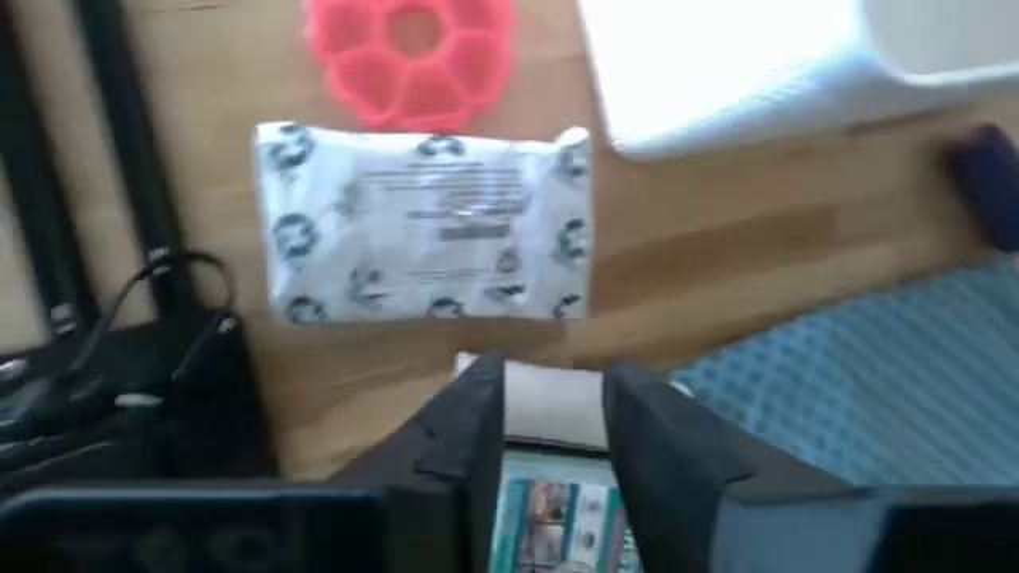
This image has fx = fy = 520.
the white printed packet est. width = 4.1 in
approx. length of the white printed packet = 7.2 in
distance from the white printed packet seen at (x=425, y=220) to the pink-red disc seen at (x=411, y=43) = 4.6 in
